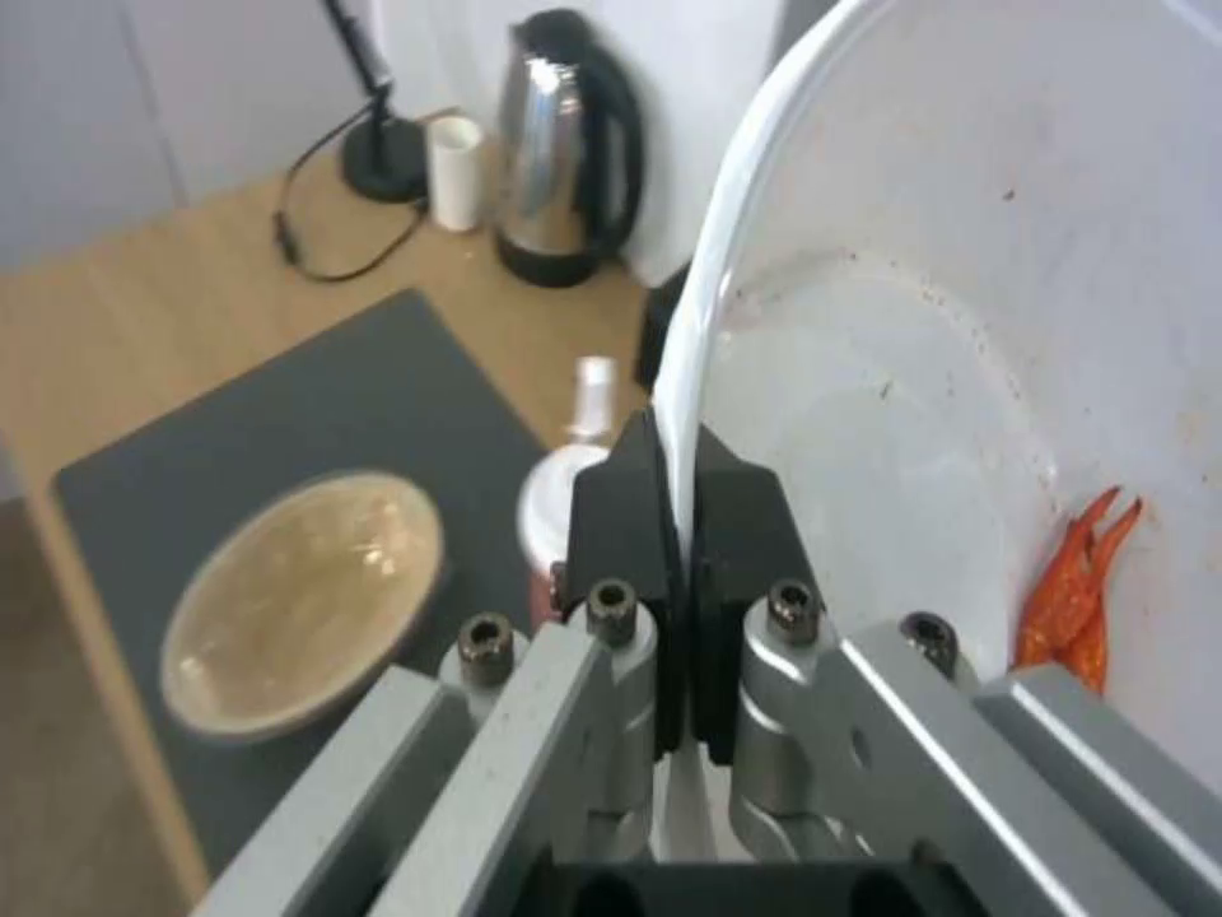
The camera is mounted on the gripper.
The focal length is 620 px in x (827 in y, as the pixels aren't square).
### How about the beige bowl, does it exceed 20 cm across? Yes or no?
no

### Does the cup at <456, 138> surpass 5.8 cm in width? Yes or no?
yes

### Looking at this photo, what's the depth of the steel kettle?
70.6 cm

